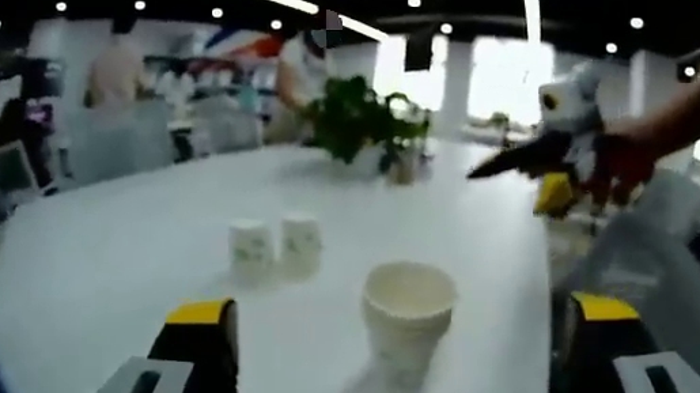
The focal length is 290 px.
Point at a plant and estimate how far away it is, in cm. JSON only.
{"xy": [354, 118], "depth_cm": 77.6}
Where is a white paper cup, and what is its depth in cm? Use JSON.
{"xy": [302, 237], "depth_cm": 36.7}
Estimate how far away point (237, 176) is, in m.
0.809
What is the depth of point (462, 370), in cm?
23.7
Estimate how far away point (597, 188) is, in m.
0.275
